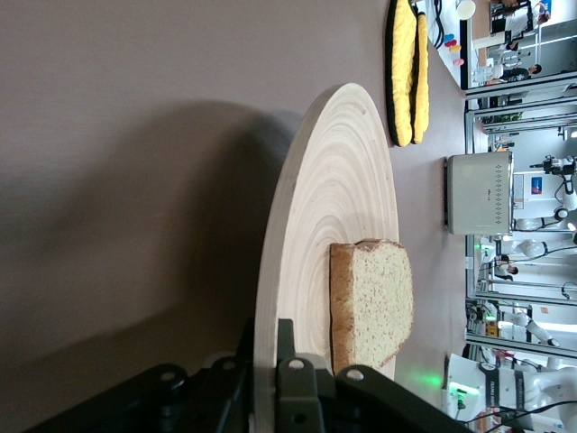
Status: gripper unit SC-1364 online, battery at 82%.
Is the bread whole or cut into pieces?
It is one whole slice.
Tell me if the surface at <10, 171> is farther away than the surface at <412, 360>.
no
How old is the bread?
Can't tell from the photo
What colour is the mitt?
Yellow and black
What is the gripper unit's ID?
The gripper unit's ID is SC-1364.
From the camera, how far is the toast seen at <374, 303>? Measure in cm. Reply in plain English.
From the lens, the toast seen at <374, 303> is about 28.4 cm away.
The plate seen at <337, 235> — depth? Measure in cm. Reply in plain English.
The distance between the camera and the plate seen at <337, 235> comes out to 26.0 cm.
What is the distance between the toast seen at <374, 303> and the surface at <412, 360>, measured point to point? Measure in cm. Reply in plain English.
distance from the toast seen at <374, 303> to the surface at <412, 360> is roughly 49.4 cm
